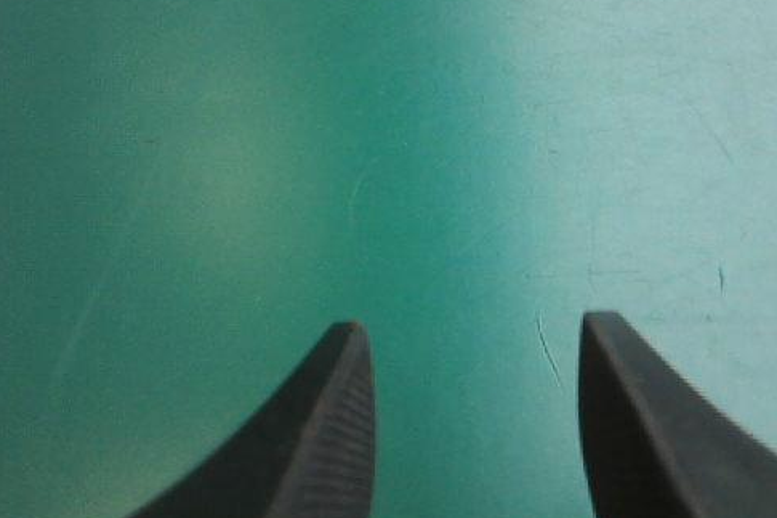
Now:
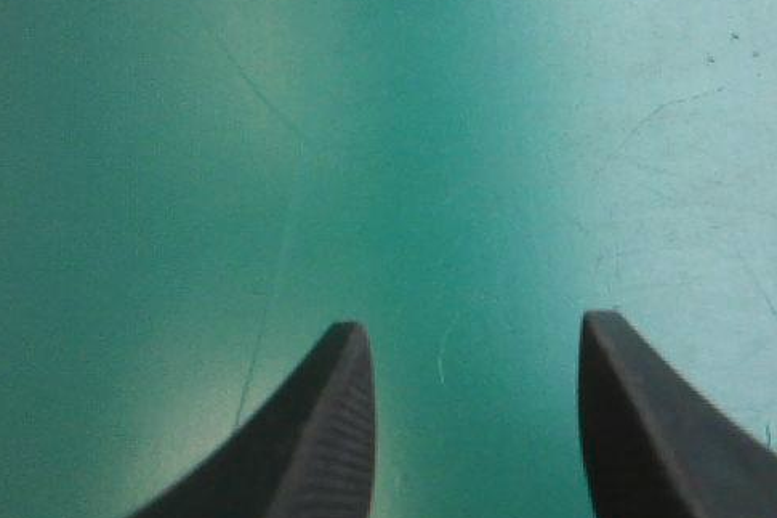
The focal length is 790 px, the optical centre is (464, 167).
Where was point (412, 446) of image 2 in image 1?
[314, 295]
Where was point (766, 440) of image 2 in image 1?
[722, 281]
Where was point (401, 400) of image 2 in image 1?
[305, 247]
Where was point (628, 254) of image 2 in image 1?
[571, 100]
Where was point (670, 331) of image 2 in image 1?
[615, 173]
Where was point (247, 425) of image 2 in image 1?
on the gripper
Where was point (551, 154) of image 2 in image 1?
[491, 10]
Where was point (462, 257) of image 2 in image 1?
[387, 105]
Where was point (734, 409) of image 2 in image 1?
[686, 251]
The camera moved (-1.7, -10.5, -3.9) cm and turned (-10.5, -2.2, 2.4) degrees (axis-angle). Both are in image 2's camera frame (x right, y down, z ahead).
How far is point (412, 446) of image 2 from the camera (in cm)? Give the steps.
Match in image 1: (314, 295)
Lens distortion: small
Corrected for the turn = (314, 295) rotated by (10.5, 2.2, -2.4) degrees = (349, 154)
Disparity in y = 154 - 446 = -292 px
Pixels from centre = 154 - 167 = -13 px
Depth = (focal length * move down - pixels from centre * move ahead) / disparity = (790 * (-10.5) - (-13) * (-3.9)) / (-292) = (-8295 - 50.7) / (-292) = -8345.7 / (-292) = 28.6 cm
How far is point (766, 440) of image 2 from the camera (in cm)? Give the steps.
Match in image 1: (722, 281)
Lens distortion: small
Corrected for the turn = (722, 281) rotated by (10.5, 2.2, -2.4) degrees = (755, 124)
Disparity in y = 124 - 440 = -316 px
Pixels from centre = 124 - 167 = -43 px
Depth = (focal length * move down - pixels from centre * move ahead) / disparity = (790 * (-10.5) - (-43) * (-3.9)) / (-316) = (-8295 - 167.7) / (-316) = -8462.7 / (-316) = 26.8 cm
